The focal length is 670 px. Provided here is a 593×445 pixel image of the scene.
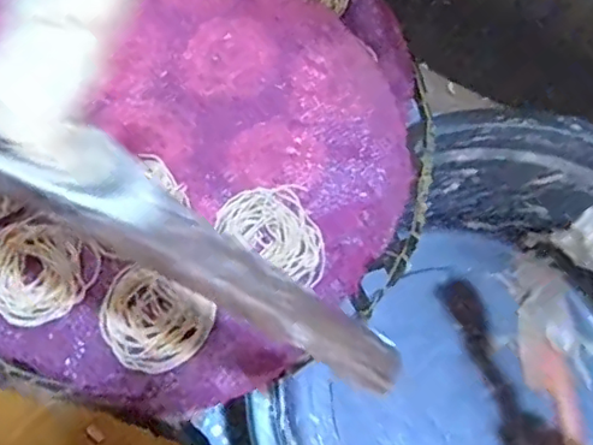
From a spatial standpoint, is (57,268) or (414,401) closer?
(57,268)

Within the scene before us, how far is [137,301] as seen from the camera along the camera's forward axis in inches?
17.02

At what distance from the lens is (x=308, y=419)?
62.0cm

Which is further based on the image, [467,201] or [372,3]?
[467,201]

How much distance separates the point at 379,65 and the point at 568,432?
0.40m

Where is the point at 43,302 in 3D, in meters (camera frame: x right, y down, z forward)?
(-0.164, 0.052, 0.428)

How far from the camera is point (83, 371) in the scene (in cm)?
42.0

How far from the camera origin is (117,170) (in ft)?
0.80

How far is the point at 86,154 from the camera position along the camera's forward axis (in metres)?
0.24

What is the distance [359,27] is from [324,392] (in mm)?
333

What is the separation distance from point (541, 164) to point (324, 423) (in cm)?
30.2

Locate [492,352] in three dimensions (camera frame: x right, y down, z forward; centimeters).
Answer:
(19.0, 12.7, 66.9)

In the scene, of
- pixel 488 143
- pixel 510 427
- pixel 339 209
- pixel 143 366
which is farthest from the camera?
pixel 510 427

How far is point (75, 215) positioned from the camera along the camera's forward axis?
22.1cm

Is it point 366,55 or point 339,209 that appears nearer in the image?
point 339,209

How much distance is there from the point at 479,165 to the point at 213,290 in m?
0.41

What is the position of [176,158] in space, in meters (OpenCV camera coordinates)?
(-0.085, -0.046, 0.469)

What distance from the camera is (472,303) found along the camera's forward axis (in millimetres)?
684

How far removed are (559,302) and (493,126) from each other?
0.23 meters

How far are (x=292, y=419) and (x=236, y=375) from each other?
21.5 cm

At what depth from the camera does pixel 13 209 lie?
449mm

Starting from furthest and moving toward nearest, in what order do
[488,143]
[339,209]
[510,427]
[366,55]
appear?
[510,427] → [488,143] → [366,55] → [339,209]

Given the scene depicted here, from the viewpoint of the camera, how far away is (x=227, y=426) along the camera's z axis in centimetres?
62.0
